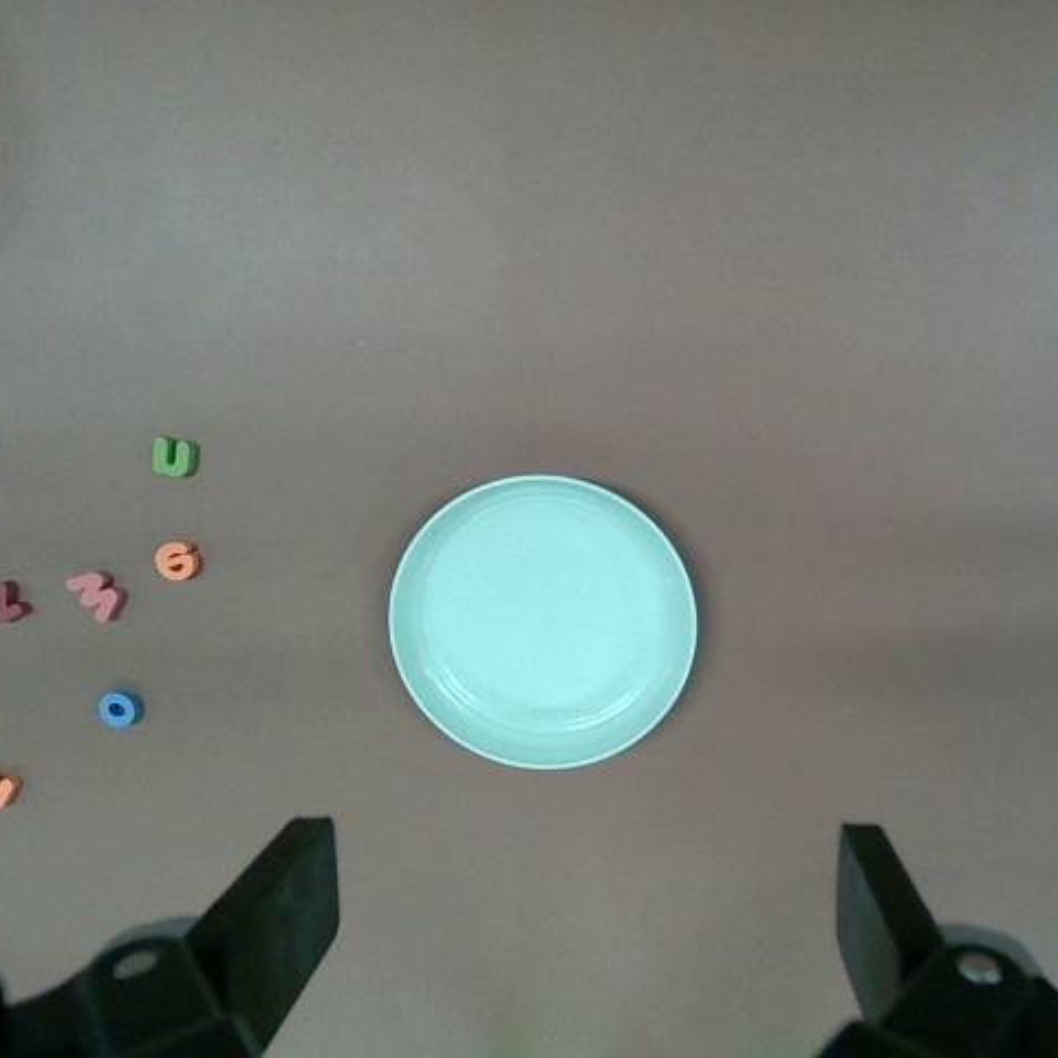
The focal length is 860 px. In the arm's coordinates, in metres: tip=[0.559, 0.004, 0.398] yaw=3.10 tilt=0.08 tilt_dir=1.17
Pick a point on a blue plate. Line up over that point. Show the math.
Blue plate: at (541, 594)
Going straight down, the gripper lands at: (643, 515)
Offset right in the picture: about -0.070 m
Offset up in the picture: about -0.056 m
Picture right, in the arm's axes = (cos(yaw), sin(yaw)) = (cos(3.10), sin(3.10)) = (-0.999, 0.042)
Picture up, in the arm's axes = (-sin(yaw), cos(yaw)) = (-0.042, -0.999)
Move = offset right * picture right + offset up * picture up = -0.070 * (-0.999, 0.042) + (-0.056) * (-0.042, -0.999) = (0.072, 0.053) m
New position = tip + move = (0.559, 0.004) + (0.072, 0.053) = (0.631, 0.057) m
Distance to move = sqrt(0.072^2 + 0.053^2) = 0.089 m
Lined up already (within 0.02 m)? 0.089 >= 0.02, so no
